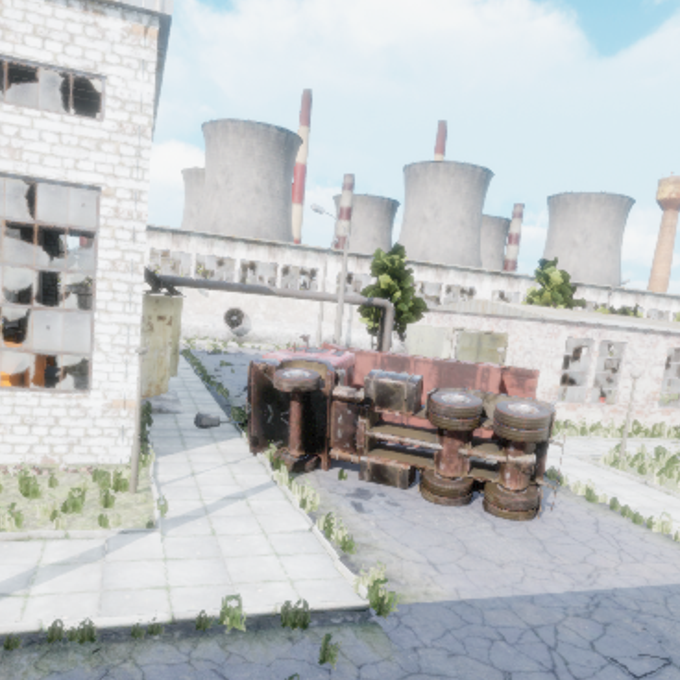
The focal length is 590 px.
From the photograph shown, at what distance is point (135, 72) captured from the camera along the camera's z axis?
14567 millimetres

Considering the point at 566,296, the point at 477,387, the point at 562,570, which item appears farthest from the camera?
the point at 566,296

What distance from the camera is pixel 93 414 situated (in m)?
14.8

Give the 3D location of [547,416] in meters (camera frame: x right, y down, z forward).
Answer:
(4.76, 1.83, 13.61)

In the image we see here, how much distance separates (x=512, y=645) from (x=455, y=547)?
3.50 metres

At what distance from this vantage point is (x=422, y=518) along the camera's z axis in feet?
44.2

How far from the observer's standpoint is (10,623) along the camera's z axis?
7350 mm

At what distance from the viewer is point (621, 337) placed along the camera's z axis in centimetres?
2930

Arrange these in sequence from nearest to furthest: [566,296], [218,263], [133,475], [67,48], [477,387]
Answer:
[133,475] < [67,48] < [477,387] < [566,296] < [218,263]

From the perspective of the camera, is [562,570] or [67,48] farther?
[67,48]

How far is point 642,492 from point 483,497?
19.1 ft

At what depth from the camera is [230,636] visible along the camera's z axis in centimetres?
785

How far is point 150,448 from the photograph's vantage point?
16.4 metres

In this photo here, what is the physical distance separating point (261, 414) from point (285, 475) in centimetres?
300

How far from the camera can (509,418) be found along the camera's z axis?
13.6 meters

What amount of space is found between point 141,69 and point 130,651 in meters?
12.9

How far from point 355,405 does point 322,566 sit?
588 cm

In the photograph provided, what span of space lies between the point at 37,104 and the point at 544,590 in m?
24.4

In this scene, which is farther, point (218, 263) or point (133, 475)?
point (218, 263)

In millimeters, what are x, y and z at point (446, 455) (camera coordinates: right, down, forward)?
(2669, 2984, 14813)

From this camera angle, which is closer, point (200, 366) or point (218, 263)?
point (200, 366)

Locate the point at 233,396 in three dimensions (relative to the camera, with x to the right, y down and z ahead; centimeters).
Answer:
(-497, 274, 2725)

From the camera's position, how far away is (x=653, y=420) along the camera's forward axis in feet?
100
